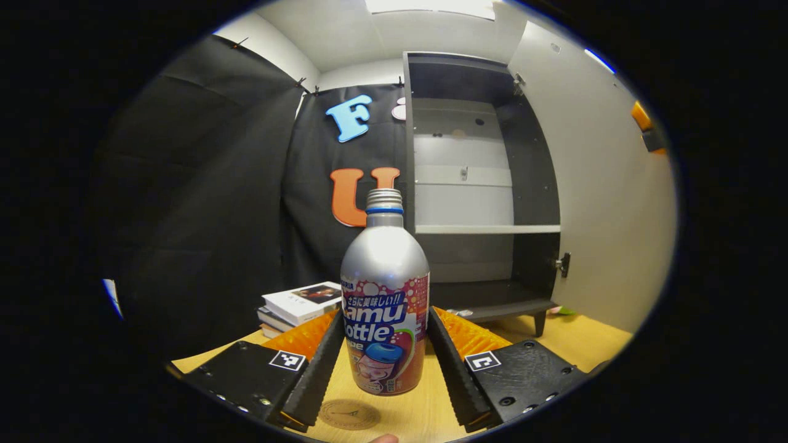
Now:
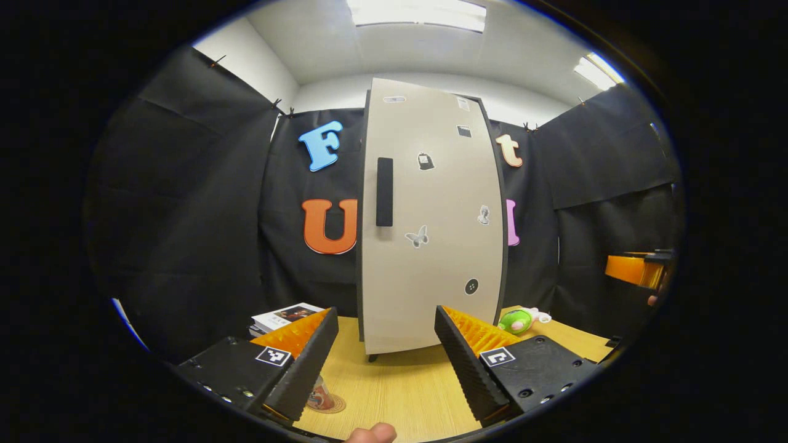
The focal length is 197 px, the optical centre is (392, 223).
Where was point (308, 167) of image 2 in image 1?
[337, 138]
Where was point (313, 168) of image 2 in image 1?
[342, 139]
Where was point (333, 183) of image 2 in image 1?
[365, 152]
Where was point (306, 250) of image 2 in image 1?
[333, 222]
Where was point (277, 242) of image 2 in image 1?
[301, 215]
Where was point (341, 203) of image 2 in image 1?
[374, 171]
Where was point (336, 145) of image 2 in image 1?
[366, 117]
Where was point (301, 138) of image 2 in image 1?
[329, 111]
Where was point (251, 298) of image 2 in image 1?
[266, 279]
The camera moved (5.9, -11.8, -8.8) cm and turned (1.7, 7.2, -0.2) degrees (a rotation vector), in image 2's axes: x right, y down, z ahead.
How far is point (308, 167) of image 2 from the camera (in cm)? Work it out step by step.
In image 1: (337, 138)
Lens distortion: too large to triangulate
Depth by eye: about 92.1 cm
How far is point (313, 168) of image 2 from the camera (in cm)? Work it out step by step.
In image 1: (342, 139)
Lens distortion: too large to triangulate
Depth by eye: about 91.9 cm
